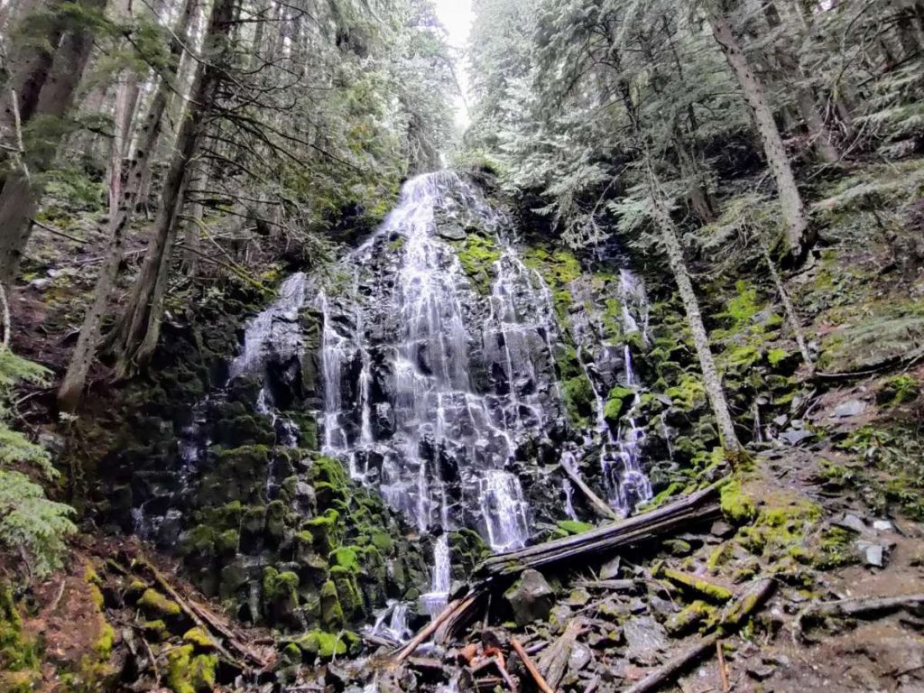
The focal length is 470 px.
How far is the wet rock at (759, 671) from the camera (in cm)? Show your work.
Edges: (746, 675), (776, 666)
Physical size ≈ 27.1 cm
Size in the image = √((776 - 746)² + (675 - 666)²) = 31 px
Distance = focal length · physical size / size in the image = 470 · 27.1 / 31 = 410.9 cm
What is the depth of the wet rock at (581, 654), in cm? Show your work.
Edges: (579, 642), (579, 670)
Physical size ≈ 31.7 cm
Size in the image = 670 - 642 = 28 px
Distance = focal length · physical size / size in the image = 470 · 31.7 / 28 = 532.1 cm
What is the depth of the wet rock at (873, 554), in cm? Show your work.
Edges: (858, 553), (885, 553)
Physical size ≈ 26.9 cm
Size in the image = 885 - 858 = 27 px
Distance = focal length · physical size / size in the image = 470 · 26.9 / 27 = 468.3 cm
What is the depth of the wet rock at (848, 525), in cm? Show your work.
Edges: (834, 519), (866, 532)
Physical size ≈ 36.8 cm
Size in the image = √((866 - 834)² + (532 - 519)²) = 35 px
Distance = focal length · physical size / size in the image = 470 · 36.8 / 35 = 494.2 cm
